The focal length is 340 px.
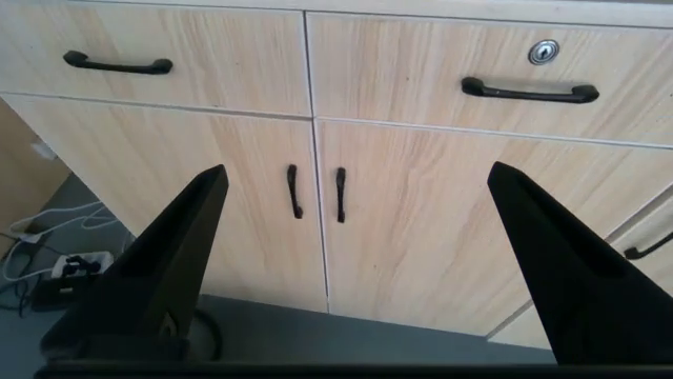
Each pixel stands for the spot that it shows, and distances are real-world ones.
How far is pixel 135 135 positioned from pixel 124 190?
0.182 meters

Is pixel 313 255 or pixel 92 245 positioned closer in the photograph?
pixel 313 255

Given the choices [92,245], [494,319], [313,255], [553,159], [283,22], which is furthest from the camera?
[92,245]

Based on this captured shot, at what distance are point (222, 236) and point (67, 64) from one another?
16.23 inches

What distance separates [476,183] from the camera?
0.483m

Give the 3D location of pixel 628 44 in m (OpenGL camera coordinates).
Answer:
(0.261, 0.132, -0.305)

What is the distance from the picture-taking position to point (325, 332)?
107.5cm

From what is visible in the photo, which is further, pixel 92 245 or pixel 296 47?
pixel 92 245

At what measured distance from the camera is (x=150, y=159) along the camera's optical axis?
1.730ft

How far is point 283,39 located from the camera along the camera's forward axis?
333 mm

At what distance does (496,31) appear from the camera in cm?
30.5

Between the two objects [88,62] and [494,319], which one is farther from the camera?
[494,319]

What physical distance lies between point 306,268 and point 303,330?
379 millimetres

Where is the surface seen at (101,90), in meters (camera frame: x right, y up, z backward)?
(-0.291, 0.127, -0.423)

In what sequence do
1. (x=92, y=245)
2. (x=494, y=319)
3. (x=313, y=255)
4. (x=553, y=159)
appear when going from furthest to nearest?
(x=92, y=245)
(x=494, y=319)
(x=313, y=255)
(x=553, y=159)

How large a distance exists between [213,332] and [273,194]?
756mm

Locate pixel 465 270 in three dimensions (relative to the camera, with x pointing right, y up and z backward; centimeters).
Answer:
(26.5, -16.0, -70.7)

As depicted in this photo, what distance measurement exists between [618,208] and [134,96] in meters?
0.695

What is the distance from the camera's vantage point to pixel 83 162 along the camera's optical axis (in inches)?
22.08

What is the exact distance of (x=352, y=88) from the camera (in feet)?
1.216

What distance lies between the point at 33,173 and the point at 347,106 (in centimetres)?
145.6

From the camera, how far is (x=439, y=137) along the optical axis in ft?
1.369

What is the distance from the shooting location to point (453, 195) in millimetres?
507
